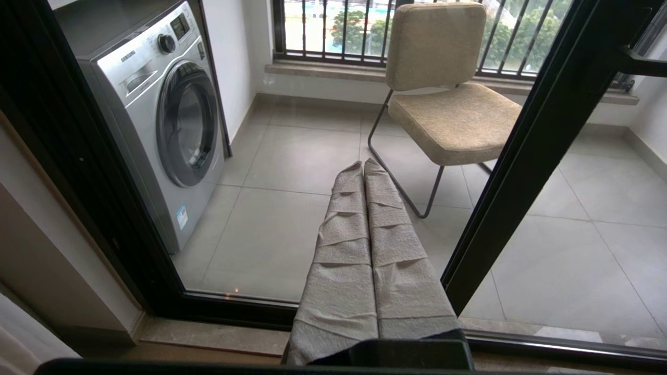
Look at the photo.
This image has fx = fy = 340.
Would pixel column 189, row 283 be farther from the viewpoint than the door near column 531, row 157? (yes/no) yes
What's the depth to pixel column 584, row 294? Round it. roughly 1.3 m
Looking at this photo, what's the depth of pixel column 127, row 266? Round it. roughly 1.0 m
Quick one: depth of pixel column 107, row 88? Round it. roughly 0.9 m
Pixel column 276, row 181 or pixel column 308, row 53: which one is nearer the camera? pixel column 276, row 181
